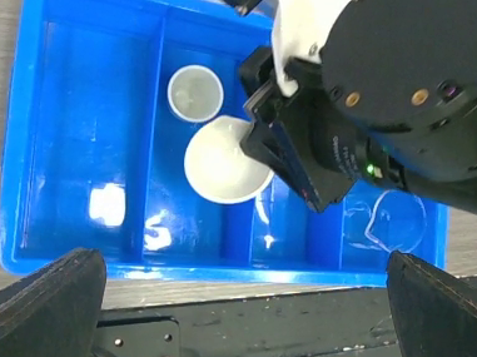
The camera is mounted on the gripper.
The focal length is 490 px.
Sorting detections by x ascending, would the blue divided tray at pixel (94, 148) come before or after an object sitting exactly at the image centre? Answer: Before.
To push the blue divided tray at pixel (94, 148) out of the shot without it ever being centred, should the camera turn right or left? Answer: Right.
